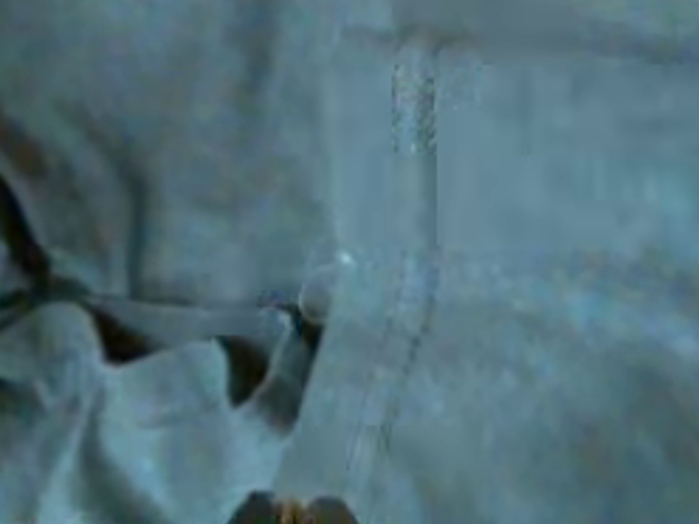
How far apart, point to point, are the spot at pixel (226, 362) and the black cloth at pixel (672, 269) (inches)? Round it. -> 4
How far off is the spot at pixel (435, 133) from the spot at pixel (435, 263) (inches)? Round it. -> 1
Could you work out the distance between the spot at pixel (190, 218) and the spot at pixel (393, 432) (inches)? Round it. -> 3
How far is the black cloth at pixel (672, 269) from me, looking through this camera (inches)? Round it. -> 6
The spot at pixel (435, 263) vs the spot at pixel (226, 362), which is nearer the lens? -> spot at pixel (435, 263)
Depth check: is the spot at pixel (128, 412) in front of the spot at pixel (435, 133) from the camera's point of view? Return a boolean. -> false
